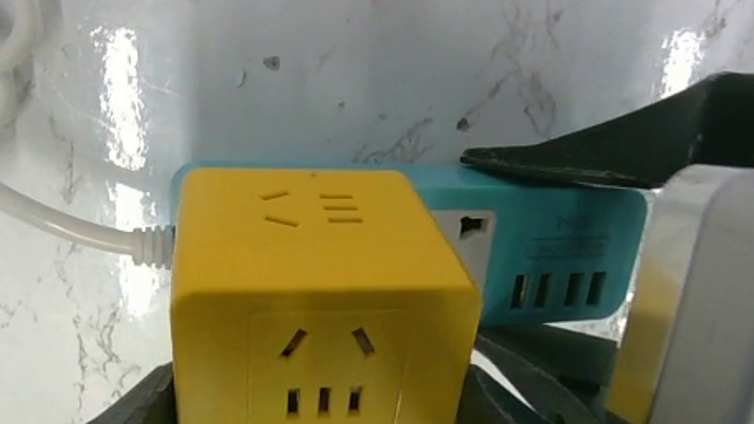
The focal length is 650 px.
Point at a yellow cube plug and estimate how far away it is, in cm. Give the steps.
Pixel: (327, 305)
Edge pixels: (173, 339), (473, 339)
Apparent size = 473 − 173 = 300 px
Actual size ≈ 5.6 cm
Depth = focal length × actual size / apparent size = 650 × 5.6 / 300 = 12.1 cm
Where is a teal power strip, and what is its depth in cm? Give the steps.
Pixel: (547, 252)
Edge pixels: (488, 324), (507, 181)
Apparent size = √((507 − 488)² + (324 − 181)²) = 144 px
Actual size ≈ 4.9 cm
Depth = focal length × actual size / apparent size = 650 × 4.9 / 144 = 22.1 cm
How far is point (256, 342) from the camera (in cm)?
11.8
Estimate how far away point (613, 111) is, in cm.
24.0
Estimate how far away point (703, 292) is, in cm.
8.0
